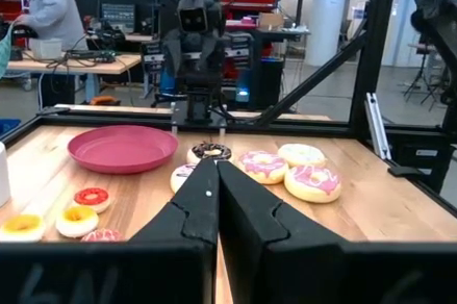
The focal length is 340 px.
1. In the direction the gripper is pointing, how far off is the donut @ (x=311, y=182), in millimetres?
335 millimetres in the pointing direction.
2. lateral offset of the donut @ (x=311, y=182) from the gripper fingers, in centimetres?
Probably 17.2 centimetres right.
